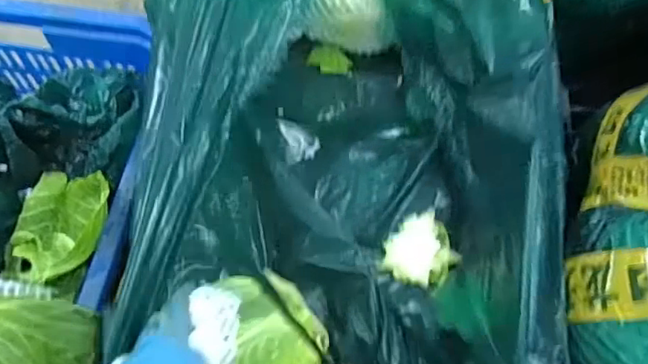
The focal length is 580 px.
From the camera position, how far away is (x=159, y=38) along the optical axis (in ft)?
2.05

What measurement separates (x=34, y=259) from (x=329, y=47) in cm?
41.6

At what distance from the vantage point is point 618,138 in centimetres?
55.9

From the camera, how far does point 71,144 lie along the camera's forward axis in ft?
2.36

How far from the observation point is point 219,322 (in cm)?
46.2

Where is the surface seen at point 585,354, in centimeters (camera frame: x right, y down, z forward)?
(21.7, 14.4, 49.4)

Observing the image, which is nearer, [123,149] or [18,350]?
[18,350]

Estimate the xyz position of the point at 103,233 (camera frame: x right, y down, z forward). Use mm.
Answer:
(-240, 56, 626)

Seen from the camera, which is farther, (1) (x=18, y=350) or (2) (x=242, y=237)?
(2) (x=242, y=237)

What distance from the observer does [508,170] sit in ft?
1.81

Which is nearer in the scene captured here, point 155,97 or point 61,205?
point 155,97

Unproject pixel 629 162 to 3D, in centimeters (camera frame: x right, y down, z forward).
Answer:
(28.1, -1.8, 54.5)

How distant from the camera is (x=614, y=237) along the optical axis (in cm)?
50.3

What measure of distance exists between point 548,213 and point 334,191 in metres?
0.21

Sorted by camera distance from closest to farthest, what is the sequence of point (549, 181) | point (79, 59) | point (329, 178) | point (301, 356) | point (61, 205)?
point (301, 356) < point (549, 181) < point (329, 178) < point (61, 205) < point (79, 59)

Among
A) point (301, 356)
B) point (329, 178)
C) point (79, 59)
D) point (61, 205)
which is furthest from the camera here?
point (79, 59)

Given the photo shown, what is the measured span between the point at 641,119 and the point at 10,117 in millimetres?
667

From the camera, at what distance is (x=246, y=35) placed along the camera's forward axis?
0.59 metres

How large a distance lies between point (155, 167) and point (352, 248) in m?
0.22

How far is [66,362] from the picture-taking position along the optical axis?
1.754ft

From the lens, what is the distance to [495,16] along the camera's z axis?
1.916 ft

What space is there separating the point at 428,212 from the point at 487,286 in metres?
0.10

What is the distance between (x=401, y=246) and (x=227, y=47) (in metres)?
0.27
